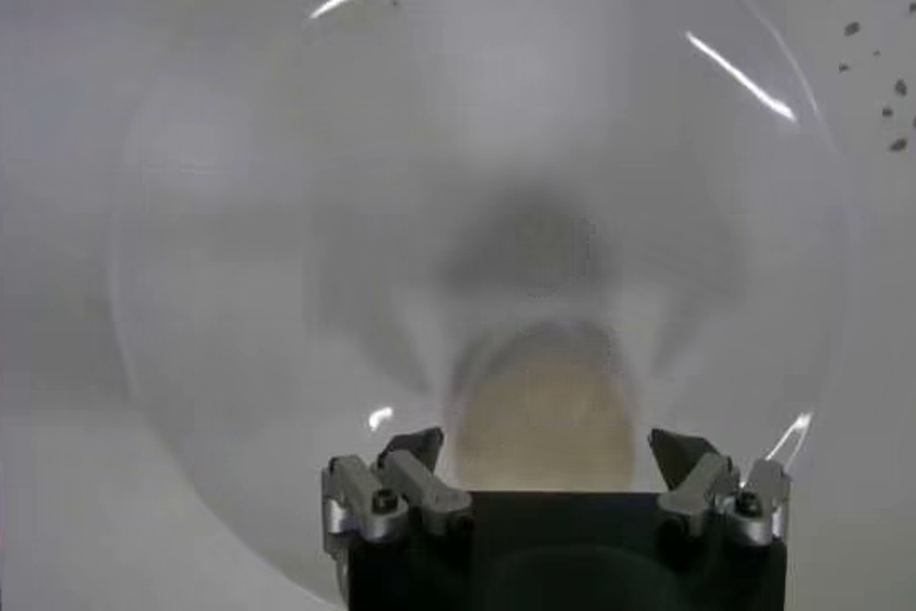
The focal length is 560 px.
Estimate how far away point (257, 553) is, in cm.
24.7
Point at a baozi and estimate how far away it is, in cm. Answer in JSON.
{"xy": [541, 410], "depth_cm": 26.2}
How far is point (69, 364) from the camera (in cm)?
24.2
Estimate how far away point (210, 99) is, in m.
0.228
